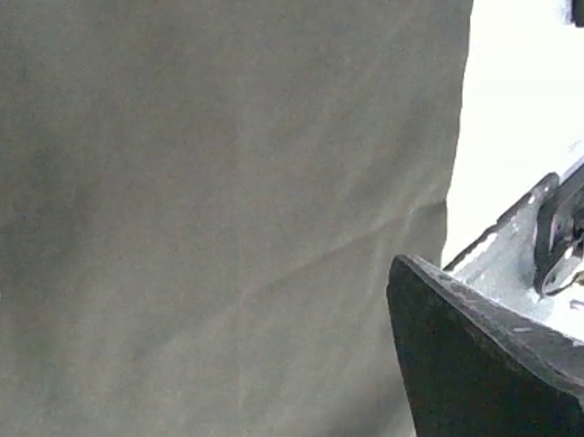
Q1. Let me know the depth of pixel (130, 112). (in cm) Reply in plain English.
A1. Looks like 17.4 cm.

Q2. Let me know the depth of pixel (130, 235). (in cm) Reply in plain English.
A2. Looks like 18.7 cm.

Q3. Let me know the depth of pixel (534, 389). (in cm) Reply in plain English.
A3. Looks like 9.0 cm.

Q4. Let me know the depth of pixel (464, 50). (in cm) Reply in plain English.
A4. Looks like 30.1 cm.

Q5. Let me know the depth of pixel (580, 139). (in cm) Reply in plain English.
A5. Looks like 44.5 cm.

Q6. Let me know the depth of pixel (503, 151). (in cm) Reply in plain English.
A6. Looks like 36.3 cm.

Q7. How far is pixel (45, 346) from where the picture was taken in cm? Reply in plain English.
A7. Close to 17.6 cm.

